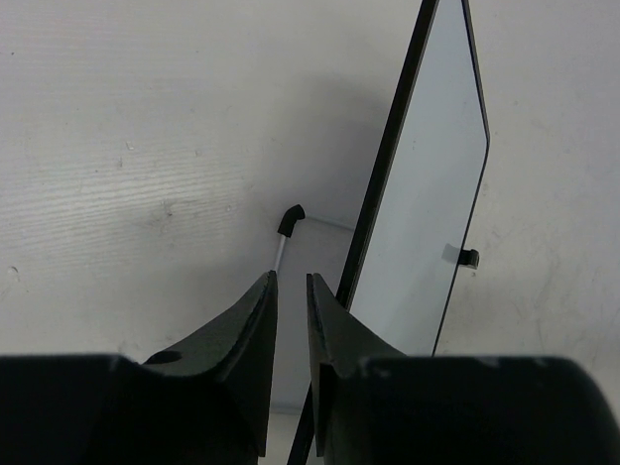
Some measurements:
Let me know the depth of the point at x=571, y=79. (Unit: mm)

402 mm

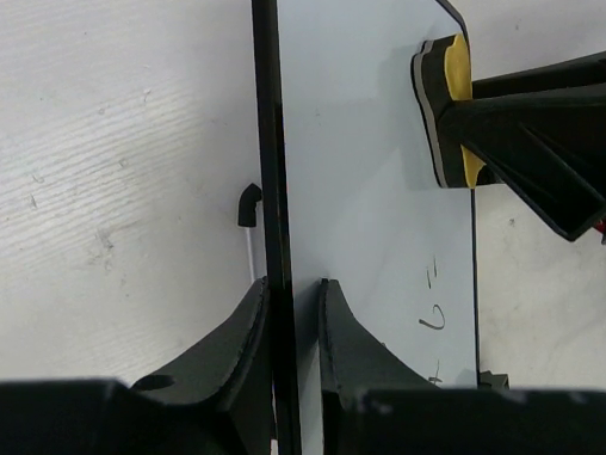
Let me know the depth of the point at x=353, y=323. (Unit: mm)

105 mm

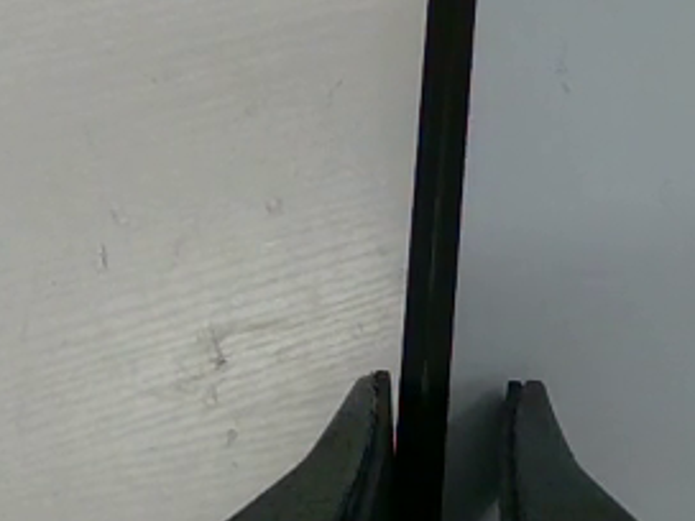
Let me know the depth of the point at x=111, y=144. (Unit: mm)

305 mm

